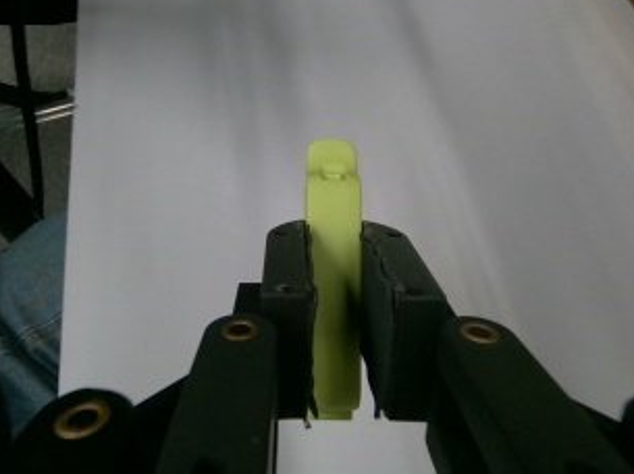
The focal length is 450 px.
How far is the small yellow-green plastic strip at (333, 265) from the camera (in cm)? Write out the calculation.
Real size ≈ 5.6 cm
Endpoints: (333, 140), (333, 418)
Size in the image = 418 − 140 = 278 px
Distance from the camera = focal length × real size ÷ size in the image = 450 × 5.6 ÷ 278 = 9.1 cm
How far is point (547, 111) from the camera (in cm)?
22.5
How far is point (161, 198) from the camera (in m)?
0.243
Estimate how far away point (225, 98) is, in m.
0.264
